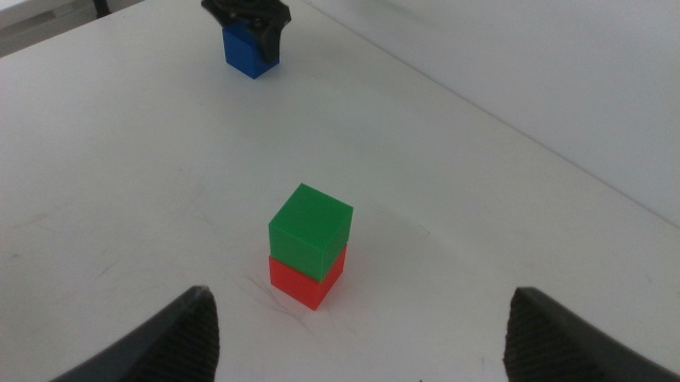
**Work out how far the green cube at (310, 223) is from the camera's viewpoint.**
15.0 inches.

**Need depth of the blue cube at (241, 49) from the camera.**
23.8 inches.

**open gripper how much for the green cube at (310, 223)?**
2.5 inches.

